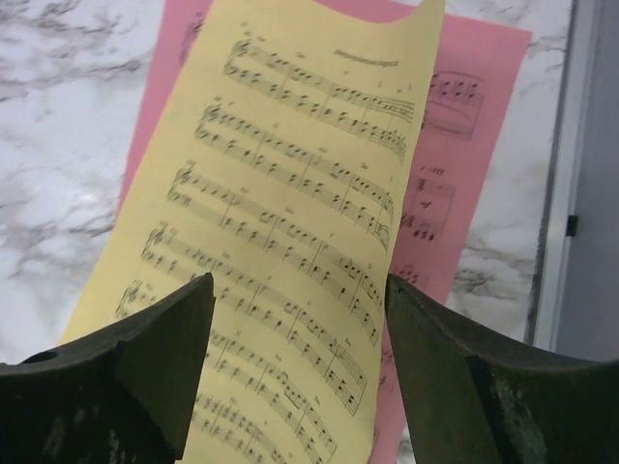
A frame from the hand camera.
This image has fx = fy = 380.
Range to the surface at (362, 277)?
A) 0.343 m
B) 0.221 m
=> B
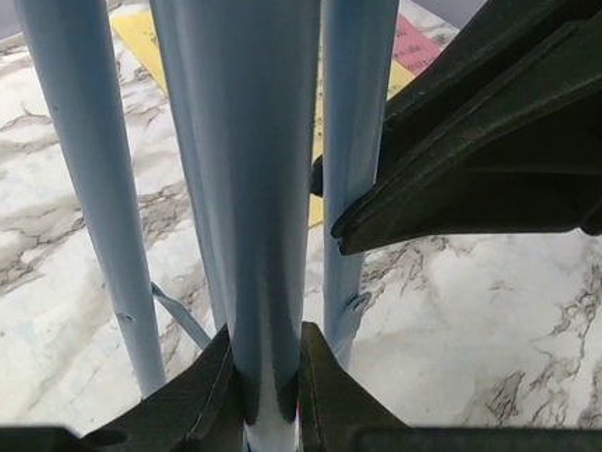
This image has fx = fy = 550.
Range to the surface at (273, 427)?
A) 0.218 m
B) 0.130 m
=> B
